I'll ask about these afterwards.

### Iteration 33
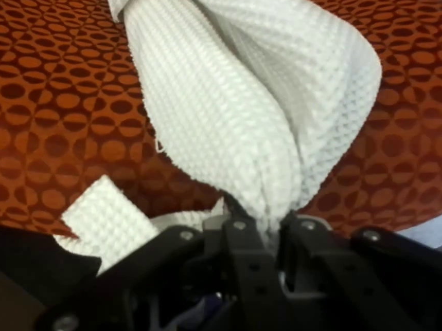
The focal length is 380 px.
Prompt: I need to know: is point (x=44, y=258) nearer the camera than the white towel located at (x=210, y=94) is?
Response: no

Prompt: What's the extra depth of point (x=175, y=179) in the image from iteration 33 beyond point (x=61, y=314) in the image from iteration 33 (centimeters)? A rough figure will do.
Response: 9 cm


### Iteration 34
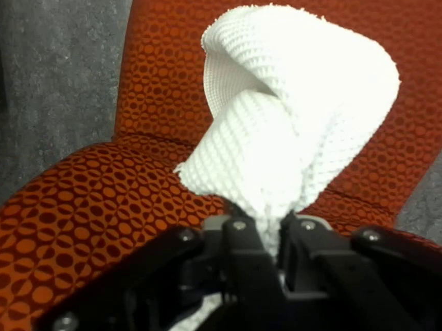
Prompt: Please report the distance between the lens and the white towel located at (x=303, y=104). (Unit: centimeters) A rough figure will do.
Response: 15 cm

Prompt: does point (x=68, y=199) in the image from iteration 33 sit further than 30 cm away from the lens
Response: no


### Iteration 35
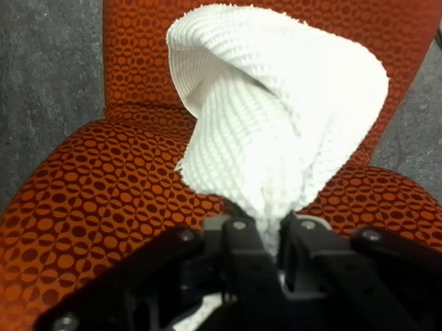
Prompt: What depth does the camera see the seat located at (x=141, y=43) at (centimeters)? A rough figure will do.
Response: 59 cm

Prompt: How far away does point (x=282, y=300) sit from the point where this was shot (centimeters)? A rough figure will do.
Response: 9 cm

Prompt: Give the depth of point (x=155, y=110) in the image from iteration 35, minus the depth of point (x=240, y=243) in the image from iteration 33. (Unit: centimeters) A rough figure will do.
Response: 52 cm

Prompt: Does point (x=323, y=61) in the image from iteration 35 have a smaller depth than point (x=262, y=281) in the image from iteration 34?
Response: no

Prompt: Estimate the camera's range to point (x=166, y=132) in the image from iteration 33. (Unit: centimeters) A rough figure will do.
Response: 16 cm

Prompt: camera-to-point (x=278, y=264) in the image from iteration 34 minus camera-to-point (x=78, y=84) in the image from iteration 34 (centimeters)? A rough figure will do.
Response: -97 cm

